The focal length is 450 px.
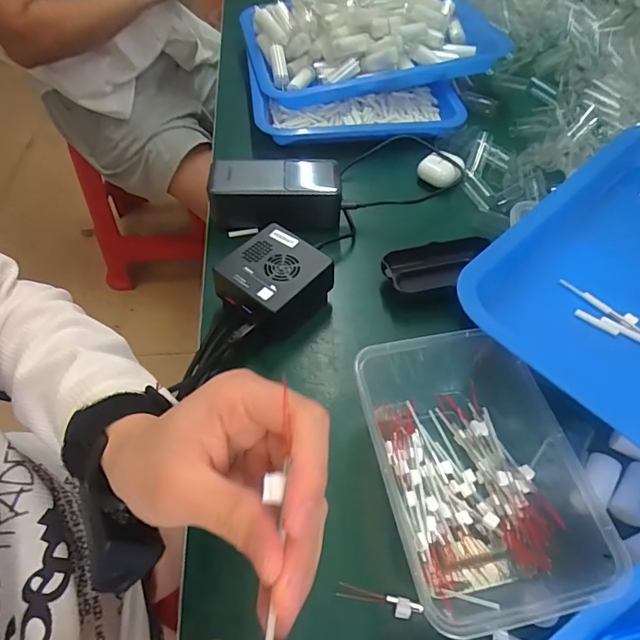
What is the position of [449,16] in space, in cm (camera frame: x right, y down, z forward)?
(17.9, -41.7, 61.9)

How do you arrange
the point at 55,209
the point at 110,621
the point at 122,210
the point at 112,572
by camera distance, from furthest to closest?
the point at 55,209
the point at 122,210
the point at 110,621
the point at 112,572

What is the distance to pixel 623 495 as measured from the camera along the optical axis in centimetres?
31.1

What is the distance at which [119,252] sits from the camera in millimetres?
1215

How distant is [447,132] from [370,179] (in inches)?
4.90

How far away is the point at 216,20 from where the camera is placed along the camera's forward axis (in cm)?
116.1

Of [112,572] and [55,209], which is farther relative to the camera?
[55,209]

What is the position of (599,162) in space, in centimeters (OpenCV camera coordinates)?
(24.7, -13.9, 39.7)

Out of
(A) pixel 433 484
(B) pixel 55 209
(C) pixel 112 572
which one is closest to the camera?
(C) pixel 112 572

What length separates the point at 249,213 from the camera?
1.485ft

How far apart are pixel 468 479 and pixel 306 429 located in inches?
7.87

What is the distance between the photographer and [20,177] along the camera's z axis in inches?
72.44

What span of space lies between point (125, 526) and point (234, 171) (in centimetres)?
32.6

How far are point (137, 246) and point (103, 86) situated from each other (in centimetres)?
44.8

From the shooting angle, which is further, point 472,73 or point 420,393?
point 472,73

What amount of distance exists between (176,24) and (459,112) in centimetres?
66.3

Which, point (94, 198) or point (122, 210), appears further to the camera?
point (122, 210)

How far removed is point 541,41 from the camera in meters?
0.715

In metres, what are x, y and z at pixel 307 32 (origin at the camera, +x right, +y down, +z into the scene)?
(-0.016, -0.364, 0.571)

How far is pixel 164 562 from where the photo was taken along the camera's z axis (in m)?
0.479

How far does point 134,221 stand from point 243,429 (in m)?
1.502

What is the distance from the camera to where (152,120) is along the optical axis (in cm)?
87.7

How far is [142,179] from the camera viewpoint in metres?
0.939
